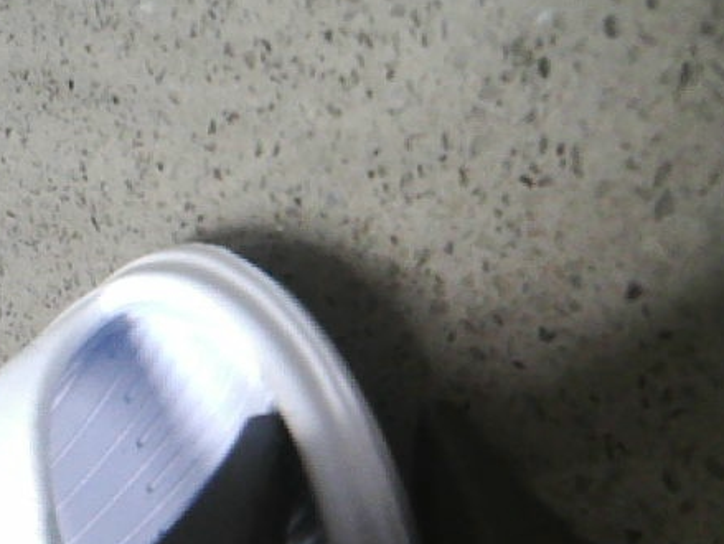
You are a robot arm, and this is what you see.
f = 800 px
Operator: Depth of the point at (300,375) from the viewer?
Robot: ~0.118 m
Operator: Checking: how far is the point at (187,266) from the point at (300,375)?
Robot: ~0.038 m
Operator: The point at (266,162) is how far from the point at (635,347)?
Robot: ~0.078 m
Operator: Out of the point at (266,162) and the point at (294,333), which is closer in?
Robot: the point at (294,333)
